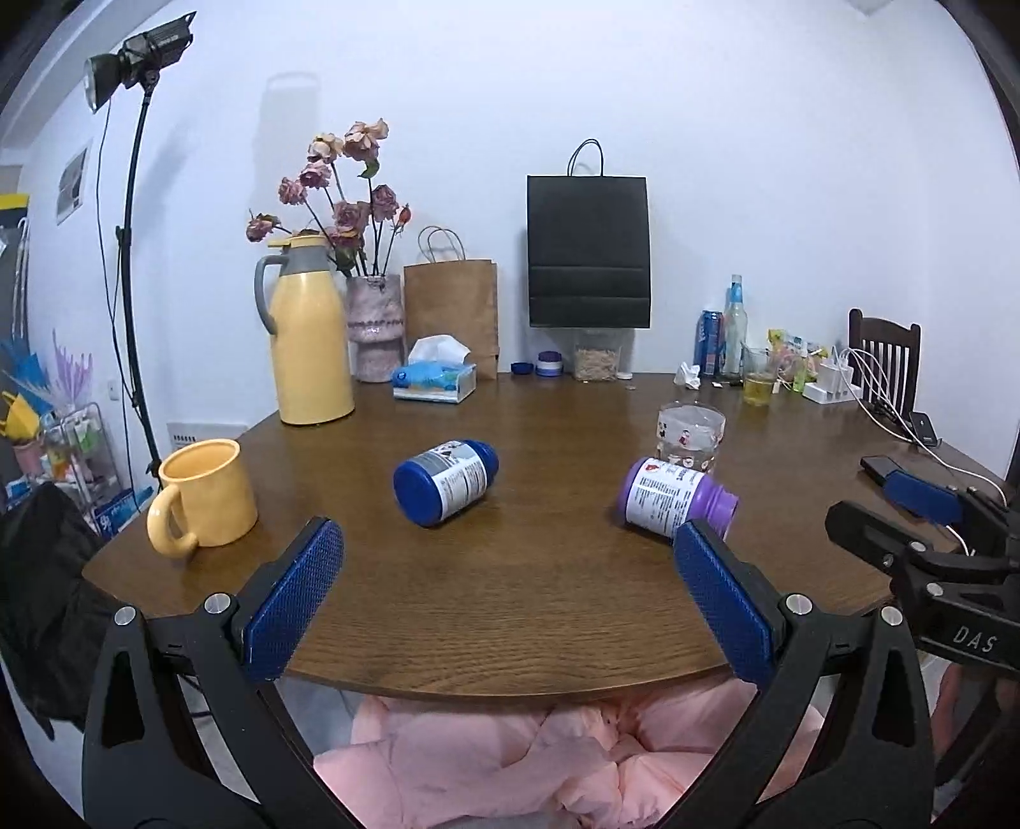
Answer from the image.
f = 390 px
If a person looks straight into the lens, is the yellow mug on their left side relative to the purple-lidded jar located at 660,496?
1: no
2: yes
=> 1: no
Spin the picture half a turn in its own plane. Which side of the purple-lidded jar located at 660,496 is the yellow mug on then, right or left?
1: right
2: left
=> 1: right
